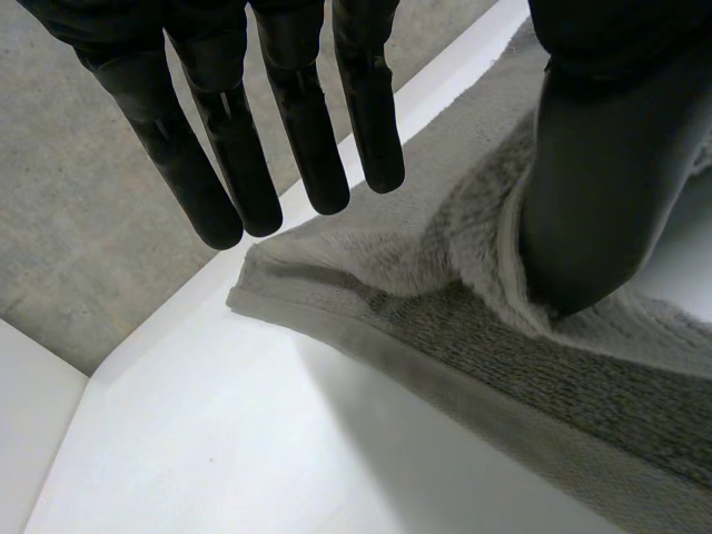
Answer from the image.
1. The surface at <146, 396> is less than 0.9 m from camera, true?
yes
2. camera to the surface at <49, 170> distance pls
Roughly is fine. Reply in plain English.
About 0.56 m.
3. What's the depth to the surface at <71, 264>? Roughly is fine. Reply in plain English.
Maybe 0.60 m.
